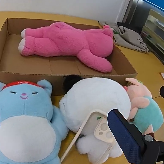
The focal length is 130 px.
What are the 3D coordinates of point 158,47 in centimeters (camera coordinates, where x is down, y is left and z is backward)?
(-24.3, -61.5, -86.5)

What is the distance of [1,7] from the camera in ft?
2.216

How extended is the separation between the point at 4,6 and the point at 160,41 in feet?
3.890

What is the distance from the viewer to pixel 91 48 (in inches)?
17.89

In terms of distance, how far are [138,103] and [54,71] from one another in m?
0.280

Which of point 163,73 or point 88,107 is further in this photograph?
point 163,73

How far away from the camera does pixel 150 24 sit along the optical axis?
0.900 meters

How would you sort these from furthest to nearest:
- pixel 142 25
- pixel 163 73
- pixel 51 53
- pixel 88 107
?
1. pixel 142 25
2. pixel 163 73
3. pixel 51 53
4. pixel 88 107

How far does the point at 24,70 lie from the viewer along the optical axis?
15.08 inches

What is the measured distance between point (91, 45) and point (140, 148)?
1.376 feet

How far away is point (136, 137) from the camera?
76 millimetres

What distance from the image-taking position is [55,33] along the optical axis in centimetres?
40.8

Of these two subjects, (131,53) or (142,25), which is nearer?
(131,53)

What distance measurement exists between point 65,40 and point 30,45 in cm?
12.0

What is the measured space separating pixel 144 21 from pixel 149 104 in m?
0.963

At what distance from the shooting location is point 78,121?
0.236 meters

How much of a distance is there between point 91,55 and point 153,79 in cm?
41.3

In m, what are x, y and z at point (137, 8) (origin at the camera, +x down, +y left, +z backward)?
(-0.642, -0.548, -0.978)

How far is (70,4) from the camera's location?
0.845m

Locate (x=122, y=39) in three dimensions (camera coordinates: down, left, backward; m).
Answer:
(-0.262, -0.270, -0.788)

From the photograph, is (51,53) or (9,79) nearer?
(9,79)

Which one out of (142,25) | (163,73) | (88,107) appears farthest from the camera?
(142,25)

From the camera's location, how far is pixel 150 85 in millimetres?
580
